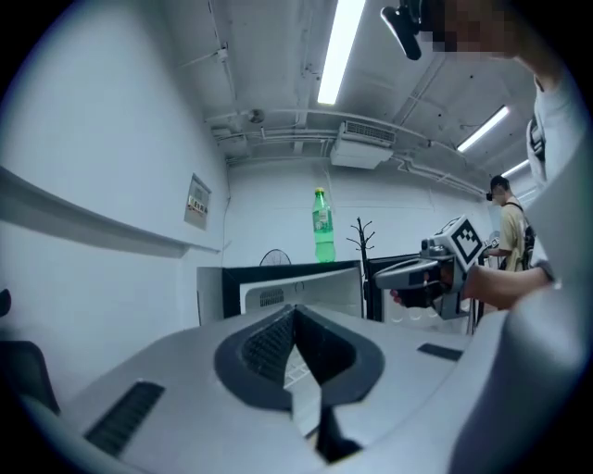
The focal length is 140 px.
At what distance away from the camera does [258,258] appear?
190.6 centimetres

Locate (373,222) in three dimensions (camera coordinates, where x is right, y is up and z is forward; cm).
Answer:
(128.4, 20.9, 209.6)

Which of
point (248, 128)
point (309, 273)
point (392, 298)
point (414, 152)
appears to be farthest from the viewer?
point (414, 152)

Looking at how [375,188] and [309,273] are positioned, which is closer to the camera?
[309,273]

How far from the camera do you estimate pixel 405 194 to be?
7.315ft

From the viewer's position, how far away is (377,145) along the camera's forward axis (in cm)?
172.9

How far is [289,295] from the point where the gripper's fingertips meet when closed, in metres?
0.380

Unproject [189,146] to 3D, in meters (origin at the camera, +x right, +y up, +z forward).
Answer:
(-1.099, 0.927, 1.098)

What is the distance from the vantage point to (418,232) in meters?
2.086

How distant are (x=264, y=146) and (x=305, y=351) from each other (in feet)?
8.509

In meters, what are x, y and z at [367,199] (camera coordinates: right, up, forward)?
(1.227, 0.613, 2.179)

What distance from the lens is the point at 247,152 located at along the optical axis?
200.7cm

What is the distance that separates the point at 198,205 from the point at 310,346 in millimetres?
1745

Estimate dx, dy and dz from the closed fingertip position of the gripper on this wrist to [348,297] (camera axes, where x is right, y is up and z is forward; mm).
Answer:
(167, -150, 307)

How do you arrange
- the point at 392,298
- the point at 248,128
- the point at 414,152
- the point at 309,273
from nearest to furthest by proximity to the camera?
the point at 309,273
the point at 392,298
the point at 248,128
the point at 414,152

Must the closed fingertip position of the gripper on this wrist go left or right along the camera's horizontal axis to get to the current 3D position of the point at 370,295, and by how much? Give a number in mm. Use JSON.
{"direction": "right", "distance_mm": 213}

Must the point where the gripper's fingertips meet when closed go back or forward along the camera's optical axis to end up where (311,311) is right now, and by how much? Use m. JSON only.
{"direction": "back", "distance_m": 0.019}

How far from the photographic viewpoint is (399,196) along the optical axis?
2.215m

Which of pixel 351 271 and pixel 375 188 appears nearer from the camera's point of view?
pixel 351 271

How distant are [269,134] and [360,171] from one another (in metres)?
1.695

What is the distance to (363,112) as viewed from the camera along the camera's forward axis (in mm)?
1498

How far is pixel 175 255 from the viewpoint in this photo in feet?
3.591

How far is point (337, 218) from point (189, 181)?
1985 mm

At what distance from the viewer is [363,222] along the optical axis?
2.091 metres

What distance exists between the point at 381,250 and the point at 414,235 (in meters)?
0.831

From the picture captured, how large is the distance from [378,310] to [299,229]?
171.8 cm

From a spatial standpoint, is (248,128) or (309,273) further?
(248,128)
